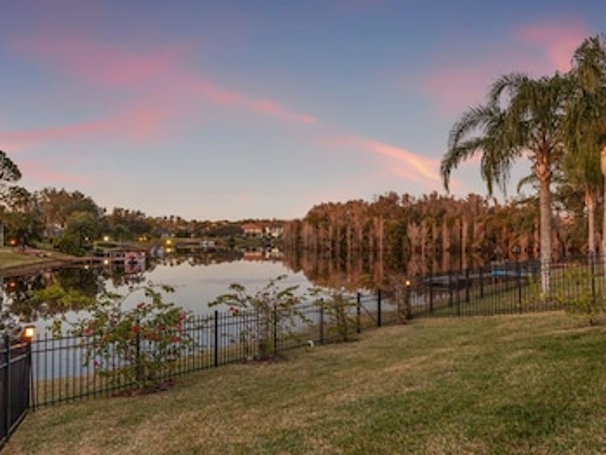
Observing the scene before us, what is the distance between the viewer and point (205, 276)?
58.1 metres

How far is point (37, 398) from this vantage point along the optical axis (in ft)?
35.6

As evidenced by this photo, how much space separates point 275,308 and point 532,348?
247 inches

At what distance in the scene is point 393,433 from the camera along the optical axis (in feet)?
17.7

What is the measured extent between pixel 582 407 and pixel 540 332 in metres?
5.98

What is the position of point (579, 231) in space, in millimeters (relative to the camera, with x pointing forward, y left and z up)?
(58609, -28387, -533)

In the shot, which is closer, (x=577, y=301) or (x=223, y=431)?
(x=223, y=431)

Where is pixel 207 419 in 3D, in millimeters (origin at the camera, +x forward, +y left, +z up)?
(7108, 1259, -2517)

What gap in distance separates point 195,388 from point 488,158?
15196 millimetres

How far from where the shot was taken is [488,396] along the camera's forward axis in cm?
623

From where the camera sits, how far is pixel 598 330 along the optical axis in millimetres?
9663

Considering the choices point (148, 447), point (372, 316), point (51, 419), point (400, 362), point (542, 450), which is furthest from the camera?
point (372, 316)

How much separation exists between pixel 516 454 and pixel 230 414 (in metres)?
3.94

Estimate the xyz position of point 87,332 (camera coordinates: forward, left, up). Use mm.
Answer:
(9951, 3988, -1950)

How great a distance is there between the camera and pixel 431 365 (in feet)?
28.6

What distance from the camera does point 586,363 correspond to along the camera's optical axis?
7.05 m

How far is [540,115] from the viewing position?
1959cm

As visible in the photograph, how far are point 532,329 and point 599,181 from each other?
59.7 ft

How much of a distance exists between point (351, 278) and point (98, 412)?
1697 inches

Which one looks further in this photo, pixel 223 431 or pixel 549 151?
pixel 549 151

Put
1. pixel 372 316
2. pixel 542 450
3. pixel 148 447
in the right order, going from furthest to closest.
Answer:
pixel 372 316
pixel 148 447
pixel 542 450

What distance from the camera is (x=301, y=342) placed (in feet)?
48.6
